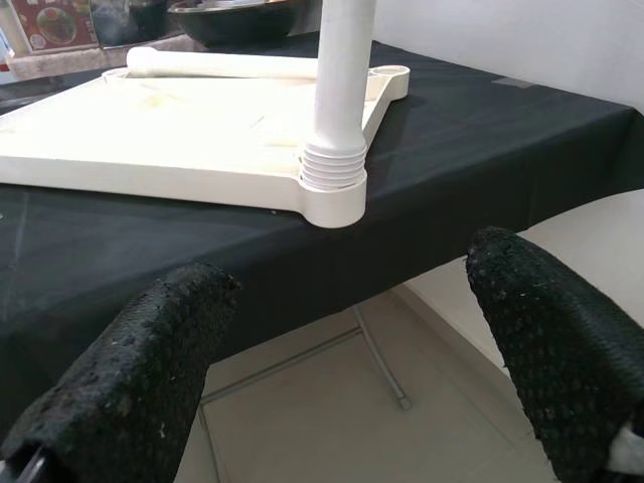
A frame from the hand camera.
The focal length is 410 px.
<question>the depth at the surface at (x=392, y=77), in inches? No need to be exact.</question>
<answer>Around 21 in.</answer>
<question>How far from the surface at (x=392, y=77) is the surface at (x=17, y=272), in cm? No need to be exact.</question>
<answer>Around 45 cm.</answer>
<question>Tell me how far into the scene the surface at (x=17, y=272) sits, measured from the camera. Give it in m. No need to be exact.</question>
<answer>Around 0.29 m.</answer>
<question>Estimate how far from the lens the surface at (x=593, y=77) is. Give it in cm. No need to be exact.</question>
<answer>Around 54 cm.</answer>
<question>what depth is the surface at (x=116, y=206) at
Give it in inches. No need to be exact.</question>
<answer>Around 14 in.</answer>
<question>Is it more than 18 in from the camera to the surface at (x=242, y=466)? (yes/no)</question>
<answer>Yes.</answer>
